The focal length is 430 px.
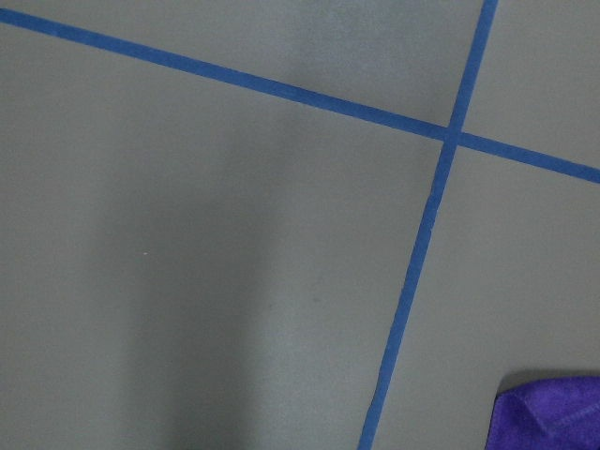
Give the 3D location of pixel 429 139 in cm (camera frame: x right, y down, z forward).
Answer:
(9.2, -6.1, 31.1)

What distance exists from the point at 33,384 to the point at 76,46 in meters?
0.24

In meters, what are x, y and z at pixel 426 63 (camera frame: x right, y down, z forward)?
(0.089, -0.114, 0.308)

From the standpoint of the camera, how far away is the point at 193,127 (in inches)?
12.13

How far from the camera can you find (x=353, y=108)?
1.013 feet

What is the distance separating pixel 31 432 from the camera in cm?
31.6

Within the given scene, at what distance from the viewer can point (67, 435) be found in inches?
12.45

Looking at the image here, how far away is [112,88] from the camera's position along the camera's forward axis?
0.31m

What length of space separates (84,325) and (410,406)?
0.24 meters

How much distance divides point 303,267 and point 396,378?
0.11 m

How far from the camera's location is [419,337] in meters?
0.32

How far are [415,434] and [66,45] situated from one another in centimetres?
37.7

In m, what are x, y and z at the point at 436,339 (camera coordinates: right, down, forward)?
(0.099, 0.085, 0.318)

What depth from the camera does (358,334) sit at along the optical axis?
0.32 meters

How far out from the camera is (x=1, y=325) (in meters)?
0.31

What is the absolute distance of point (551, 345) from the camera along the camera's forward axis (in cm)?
32.0

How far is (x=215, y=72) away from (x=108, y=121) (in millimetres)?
83

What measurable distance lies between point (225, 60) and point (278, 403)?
0.822 ft
